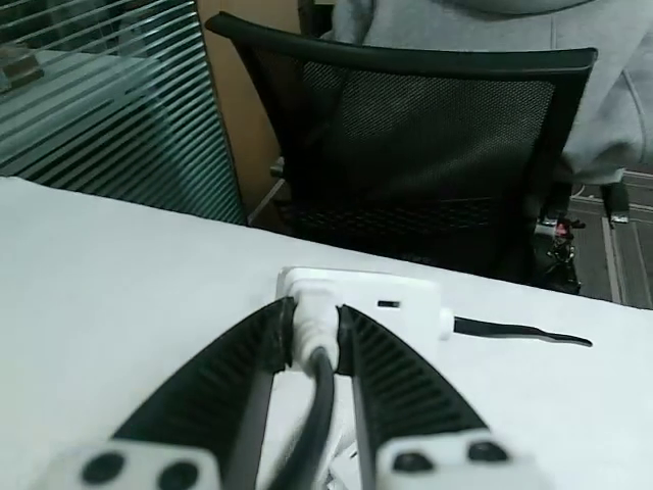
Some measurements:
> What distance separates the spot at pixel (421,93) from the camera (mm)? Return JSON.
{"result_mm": 499}
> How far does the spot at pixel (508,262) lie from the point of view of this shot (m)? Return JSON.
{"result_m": 0.707}
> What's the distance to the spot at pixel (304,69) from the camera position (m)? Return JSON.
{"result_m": 0.537}
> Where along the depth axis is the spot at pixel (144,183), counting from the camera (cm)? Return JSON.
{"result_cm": 105.5}
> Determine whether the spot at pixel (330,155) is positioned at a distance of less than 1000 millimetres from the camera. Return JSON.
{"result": true}
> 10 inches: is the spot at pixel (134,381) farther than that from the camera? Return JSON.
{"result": true}
